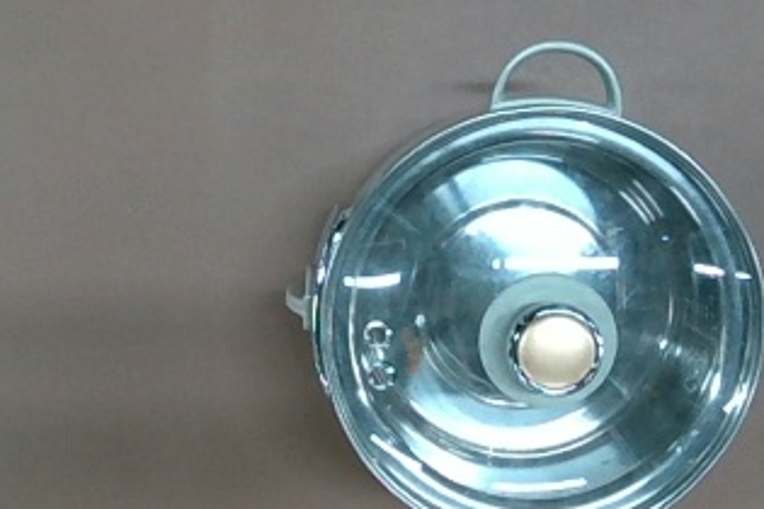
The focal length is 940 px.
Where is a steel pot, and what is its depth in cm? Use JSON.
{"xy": [532, 306], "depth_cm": 46.7}
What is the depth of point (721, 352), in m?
0.535
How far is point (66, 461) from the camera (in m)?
0.647
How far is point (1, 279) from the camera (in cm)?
63.6
